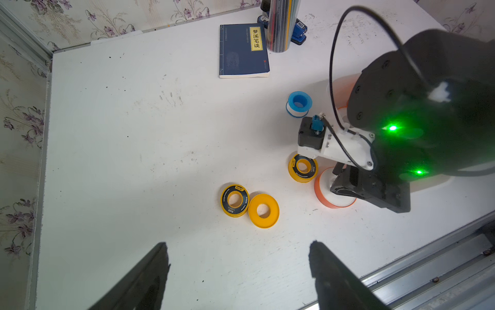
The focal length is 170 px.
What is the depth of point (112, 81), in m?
0.44
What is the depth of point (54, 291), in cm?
28.1
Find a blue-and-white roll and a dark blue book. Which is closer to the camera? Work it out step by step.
Blue-and-white roll: pixel (299, 102), depth: about 41.7 cm
Dark blue book: pixel (243, 42), depth: about 48.0 cm
Compare the depths: 41.7 < 48.0
Closer: blue-and-white roll
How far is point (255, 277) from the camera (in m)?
0.29
